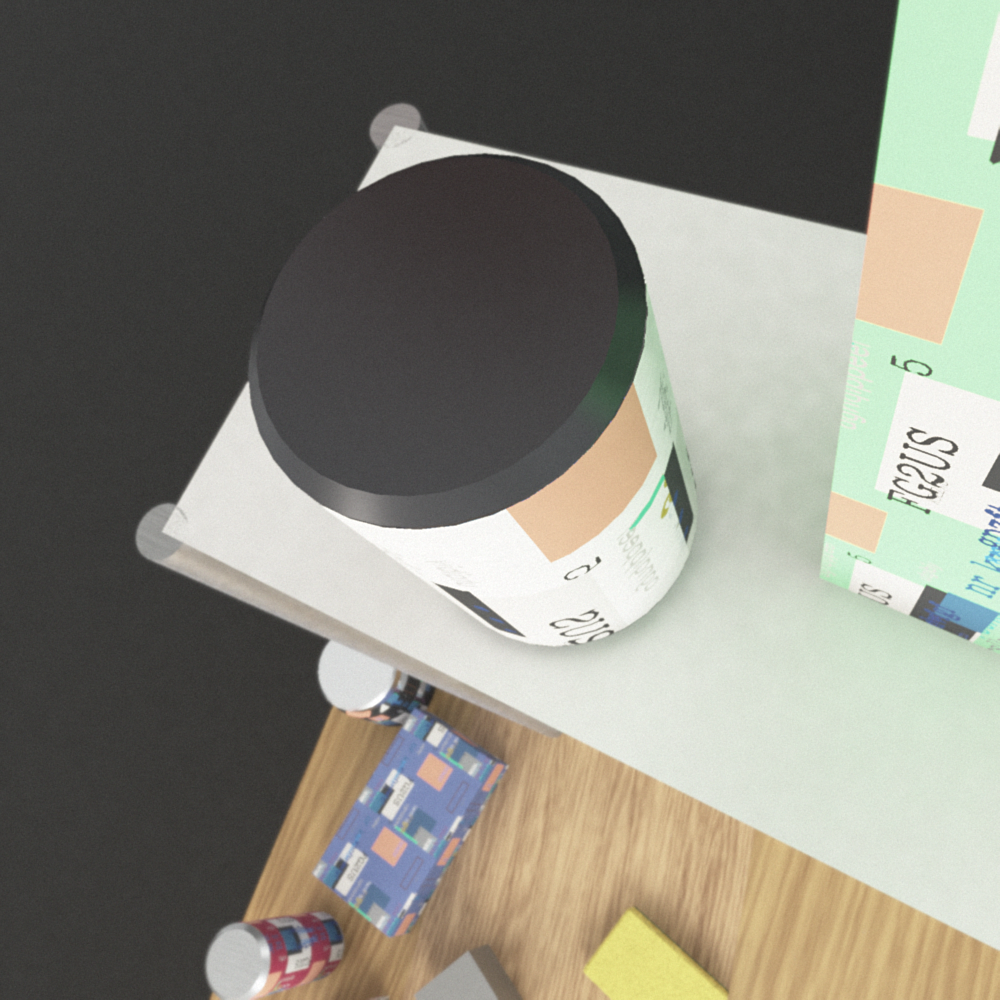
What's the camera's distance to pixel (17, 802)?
1683 millimetres

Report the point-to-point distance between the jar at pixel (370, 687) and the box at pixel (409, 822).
116 millimetres

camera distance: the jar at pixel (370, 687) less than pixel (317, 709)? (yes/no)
yes

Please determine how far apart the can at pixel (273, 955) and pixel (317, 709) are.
917 millimetres

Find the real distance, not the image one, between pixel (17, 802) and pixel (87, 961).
321 millimetres

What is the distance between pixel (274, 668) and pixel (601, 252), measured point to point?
1569 millimetres

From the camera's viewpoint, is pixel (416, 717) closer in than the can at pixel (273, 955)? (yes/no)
no

